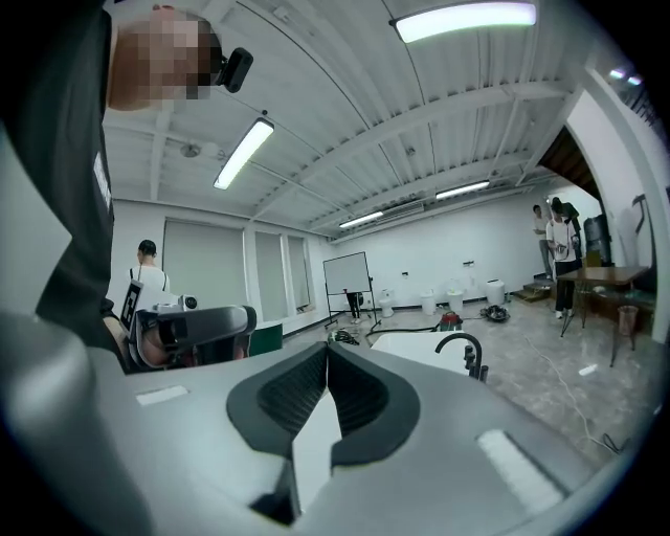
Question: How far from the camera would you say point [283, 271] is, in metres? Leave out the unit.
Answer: 4.11

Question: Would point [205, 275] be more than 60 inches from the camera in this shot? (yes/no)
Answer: yes

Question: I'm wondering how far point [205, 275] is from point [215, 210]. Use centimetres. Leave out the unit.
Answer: 126

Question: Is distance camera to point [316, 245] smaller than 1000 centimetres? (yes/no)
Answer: yes

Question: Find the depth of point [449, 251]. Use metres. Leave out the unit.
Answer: 3.84

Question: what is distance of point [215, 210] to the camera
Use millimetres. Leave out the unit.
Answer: 2513

